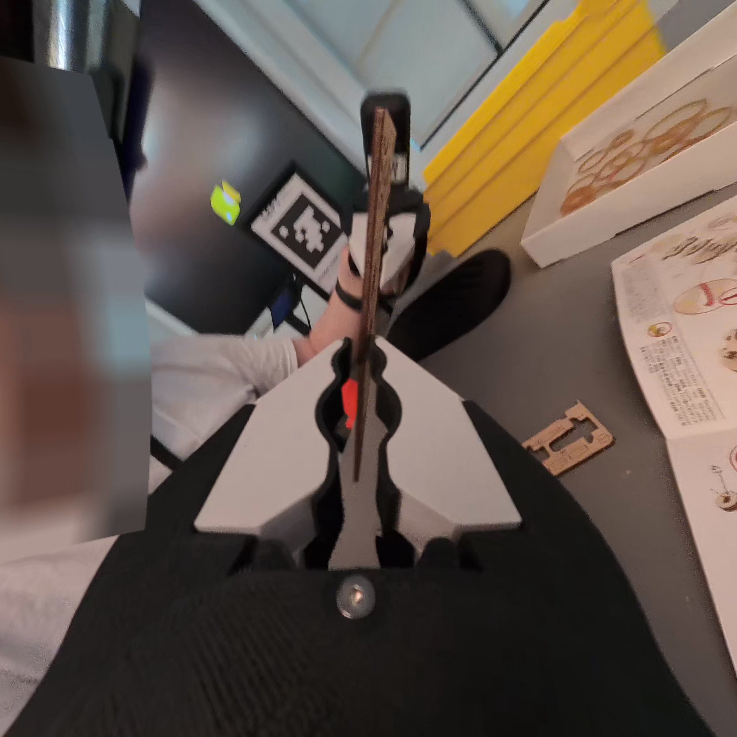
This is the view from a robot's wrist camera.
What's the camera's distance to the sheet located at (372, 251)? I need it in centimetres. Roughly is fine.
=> That's 14 cm.
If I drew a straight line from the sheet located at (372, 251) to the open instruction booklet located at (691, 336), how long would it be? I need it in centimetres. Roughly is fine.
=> Somewhere around 14 cm.
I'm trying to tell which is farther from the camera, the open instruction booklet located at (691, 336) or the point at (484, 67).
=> The point at (484, 67) lies farther out.
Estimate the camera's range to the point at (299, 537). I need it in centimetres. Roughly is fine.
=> About 7 cm from the camera.
